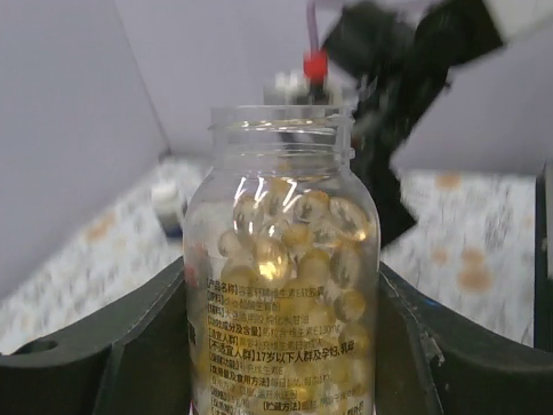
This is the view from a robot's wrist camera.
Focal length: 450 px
> Of the point at (127, 174) and the point at (61, 305), is the latter farther from the camera? (Y/N)
N
> What's the depth of the point at (131, 389) in this frame? Use a full sentence.
Along the camera's viewing axis, the point at (131, 389) is 3.1 in out.
> closer one? the point at (293, 287) / the point at (471, 256)
Use a full sentence.
Of the point at (471, 256) and the point at (293, 287), the one nearer the lens is the point at (293, 287).
> closer one? the point at (344, 319) / the point at (525, 120)
Use a full sentence.
Of the two, the point at (344, 319) and the point at (525, 120), the one nearest the camera is the point at (344, 319).
> Can you measure the point at (293, 287) to the point at (131, 389)? Use a full sentence.
Going straight from the point at (293, 287) to the point at (131, 389) covers 1.5 in.
